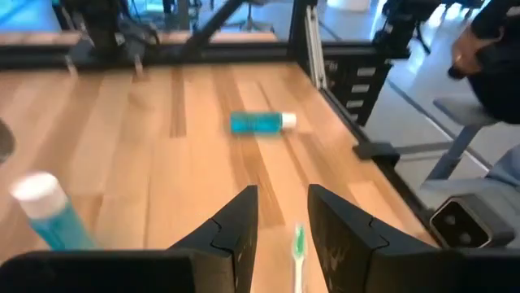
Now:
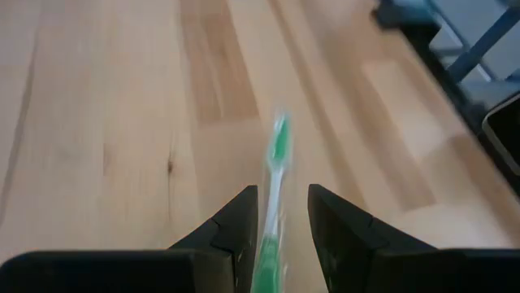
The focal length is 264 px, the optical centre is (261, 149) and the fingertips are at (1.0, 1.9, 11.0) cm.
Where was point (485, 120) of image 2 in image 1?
[431, 219]
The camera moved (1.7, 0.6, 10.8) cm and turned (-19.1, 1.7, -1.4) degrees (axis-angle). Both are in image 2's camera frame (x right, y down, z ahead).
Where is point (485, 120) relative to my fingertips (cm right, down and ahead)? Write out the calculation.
In image 1: (431, 219)
Lens distortion: small
With the camera's turn undone = (431, 219) rotated by (19.1, -1.7, 1.4) degrees = (414, 133)
Shift in x = 414 - 485 = -71 px
Pixels from centre = 414 - 261 = 153 px
Depth = (focal length * move right - pixels from centre * move ahead) / shift = (264 * 1.7 - 153 * 10.8) / (-71) = (448.8 - 1652.4) / (-71) = -1203.6 / (-71) = 17.0 cm
Right of the camera ≈ 14.6 cm
Down from the camera ≈ -1.9 cm
Offset = (right, down, depth) - fingertips = (14.6, -1.9, 17.0) - (1.0, 1.9, 11.0) = (13.6, -3.8, 6.0) cm
Between the fingers? no
